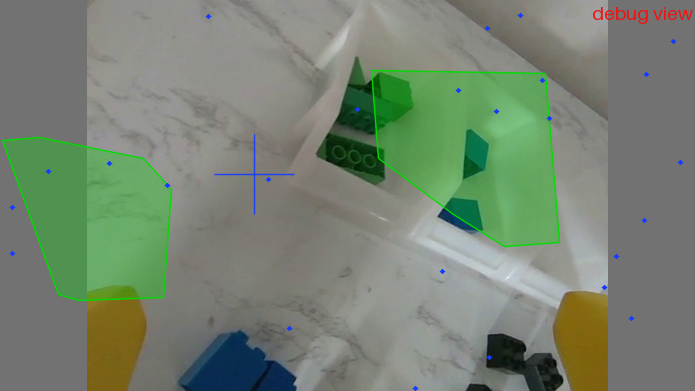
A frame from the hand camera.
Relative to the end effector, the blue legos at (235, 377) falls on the left.
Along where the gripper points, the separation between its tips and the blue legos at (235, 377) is 3.4 in.
